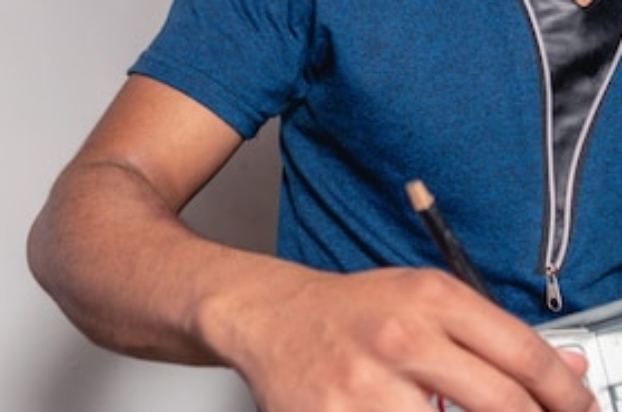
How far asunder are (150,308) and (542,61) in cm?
47

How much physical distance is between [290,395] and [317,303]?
0.14ft

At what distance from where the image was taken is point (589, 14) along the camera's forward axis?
37.6 inches

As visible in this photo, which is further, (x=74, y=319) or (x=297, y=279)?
(x=74, y=319)

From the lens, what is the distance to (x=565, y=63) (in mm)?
937

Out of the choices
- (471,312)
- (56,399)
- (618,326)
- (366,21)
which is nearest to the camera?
(471,312)

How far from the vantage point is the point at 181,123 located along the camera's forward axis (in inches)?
32.6

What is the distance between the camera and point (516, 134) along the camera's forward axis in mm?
914

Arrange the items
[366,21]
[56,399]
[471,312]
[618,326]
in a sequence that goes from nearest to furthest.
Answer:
[471,312]
[618,326]
[366,21]
[56,399]

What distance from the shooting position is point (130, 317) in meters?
0.61

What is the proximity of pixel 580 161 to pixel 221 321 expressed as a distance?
484mm

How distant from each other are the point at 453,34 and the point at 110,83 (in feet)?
2.62

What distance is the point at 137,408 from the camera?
1.49 metres

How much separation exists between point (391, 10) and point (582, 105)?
18 centimetres

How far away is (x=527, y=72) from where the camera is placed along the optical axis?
3.04 feet

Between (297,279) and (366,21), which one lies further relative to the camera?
(366,21)

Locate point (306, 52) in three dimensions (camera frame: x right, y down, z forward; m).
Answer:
(0.00, -0.13, 0.91)

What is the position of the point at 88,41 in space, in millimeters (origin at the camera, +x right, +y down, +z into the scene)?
(-323, -239, 1609)

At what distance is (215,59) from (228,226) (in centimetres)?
79

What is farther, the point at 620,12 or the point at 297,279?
the point at 620,12

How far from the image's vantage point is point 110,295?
24.9 inches

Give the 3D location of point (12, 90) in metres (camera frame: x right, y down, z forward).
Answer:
(-0.40, -0.16, 1.50)

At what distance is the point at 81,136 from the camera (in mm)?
1541
